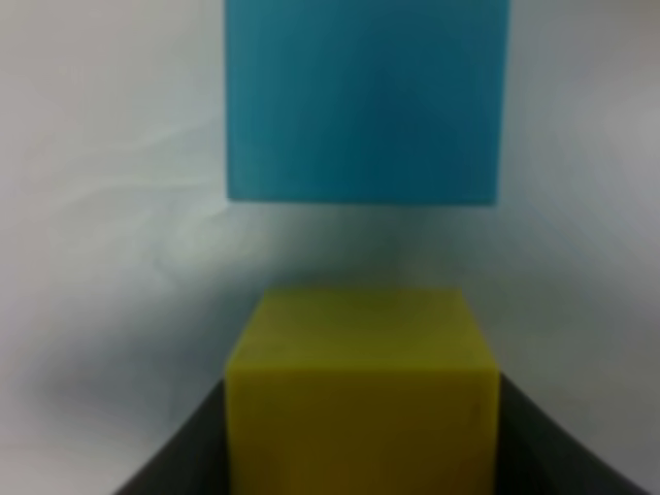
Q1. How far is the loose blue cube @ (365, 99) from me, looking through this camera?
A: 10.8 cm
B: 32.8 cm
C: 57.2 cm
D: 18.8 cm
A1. A

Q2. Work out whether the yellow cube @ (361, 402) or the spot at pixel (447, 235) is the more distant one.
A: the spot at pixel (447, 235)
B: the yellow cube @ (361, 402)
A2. A

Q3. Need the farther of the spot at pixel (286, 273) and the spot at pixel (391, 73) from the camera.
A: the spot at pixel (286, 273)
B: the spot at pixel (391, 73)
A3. A

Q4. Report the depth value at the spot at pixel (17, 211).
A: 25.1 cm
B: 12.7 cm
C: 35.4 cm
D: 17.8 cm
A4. B

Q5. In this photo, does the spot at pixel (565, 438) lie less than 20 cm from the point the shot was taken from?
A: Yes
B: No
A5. A

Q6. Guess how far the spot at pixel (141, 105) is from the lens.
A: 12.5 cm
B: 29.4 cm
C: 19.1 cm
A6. A

